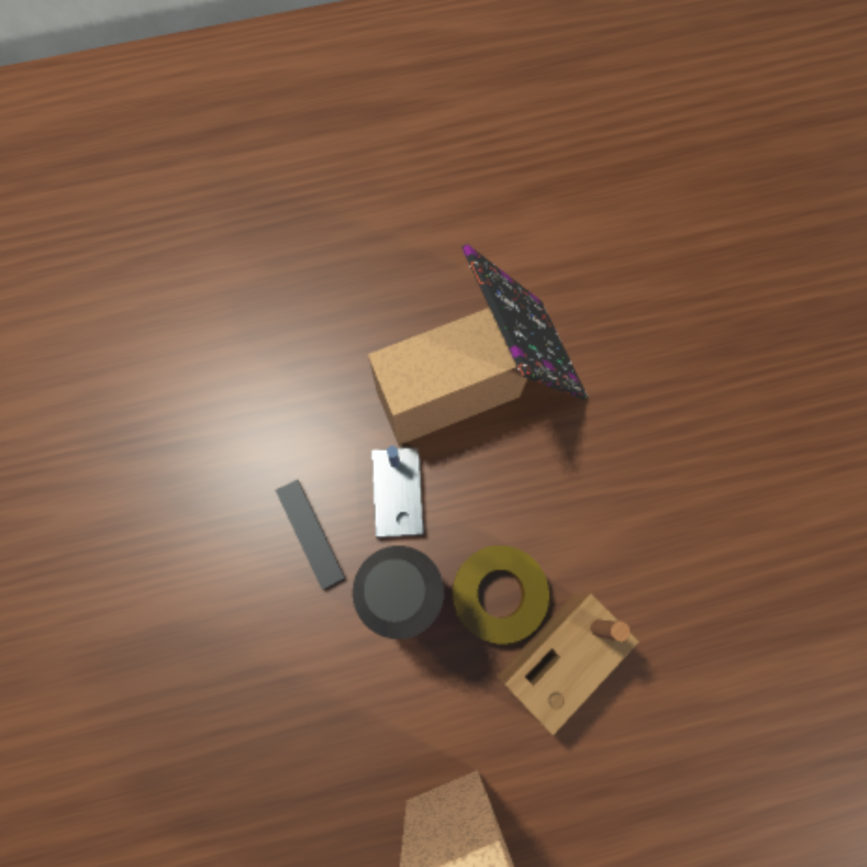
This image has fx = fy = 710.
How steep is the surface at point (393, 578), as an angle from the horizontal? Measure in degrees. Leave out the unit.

0

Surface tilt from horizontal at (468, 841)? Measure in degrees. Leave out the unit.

90

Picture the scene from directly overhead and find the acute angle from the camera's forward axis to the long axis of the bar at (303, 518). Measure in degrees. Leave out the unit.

30

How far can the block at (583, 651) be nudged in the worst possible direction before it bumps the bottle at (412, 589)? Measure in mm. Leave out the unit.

58

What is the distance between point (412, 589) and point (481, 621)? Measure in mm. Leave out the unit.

141

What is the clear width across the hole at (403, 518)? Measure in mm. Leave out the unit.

10

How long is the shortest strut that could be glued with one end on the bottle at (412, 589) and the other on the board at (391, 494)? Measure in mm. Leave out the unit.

14

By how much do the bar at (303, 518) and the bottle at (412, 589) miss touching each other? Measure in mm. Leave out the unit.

17

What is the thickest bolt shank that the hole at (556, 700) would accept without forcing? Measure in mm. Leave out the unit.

10

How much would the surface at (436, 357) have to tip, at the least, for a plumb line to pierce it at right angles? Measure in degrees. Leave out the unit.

0

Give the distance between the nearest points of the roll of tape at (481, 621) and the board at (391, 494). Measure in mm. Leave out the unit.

34

